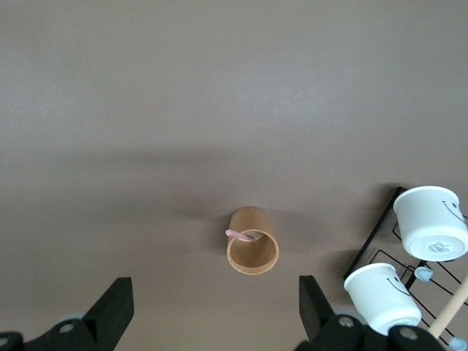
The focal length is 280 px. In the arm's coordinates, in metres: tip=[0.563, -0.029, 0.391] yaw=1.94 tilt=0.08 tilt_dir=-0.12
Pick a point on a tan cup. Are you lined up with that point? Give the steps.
Tan cup: at (254, 251)
Spot straight below the gripper: (235, 169)
Offset right in the picture ≈ 0.034 m
Offset up in the picture ≈ -0.142 m
Picture right, in the arm's axes = (cos(yaw), sin(yaw)) = (cos(1.94), sin(1.94)) = (-0.361, 0.933)
Picture up, in the arm's axes = (-sin(yaw), cos(yaw)) = (-0.933, -0.361)
Move = offset right × picture right + offset up × picture up = 0.034 × (-0.361, 0.933) + (-0.142) × (-0.933, -0.361) = (0.120, 0.083) m
Target = tip + move = (0.563, -0.029) + (0.120, 0.083) = (0.683, 0.054) m
Length of the move = √(0.120² + 0.083²) = 0.146 m
Lined up (within 0.02 m)? 0.146 ≥ 0.02, so no
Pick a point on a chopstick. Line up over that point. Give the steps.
Chopstick: at (240, 235)
Spot straight below the gripper: (235, 169)
Offset right in the picture ≈ 0.011 m
Offset up in the picture ≈ -0.083 m
Picture right, in the arm's axes = (cos(yaw), sin(yaw)) = (cos(1.94), sin(1.94)) = (-0.361, 0.933)
Picture up, in the arm's axes = (-sin(yaw), cos(yaw)) = (-0.933, -0.361)
Move = offset right × picture right + offset up × picture up = 0.011 × (-0.361, 0.933) + (-0.083) × (-0.933, -0.361) = (0.073, 0.040) m
Target = tip + move = (0.563, -0.029) + (0.073, 0.040) = (0.636, 0.011) m
Length of the move = √(0.073² + 0.040²) = 0.083 m
Already lined up (within 0.02 m)? 0.083 ≥ 0.02, so no
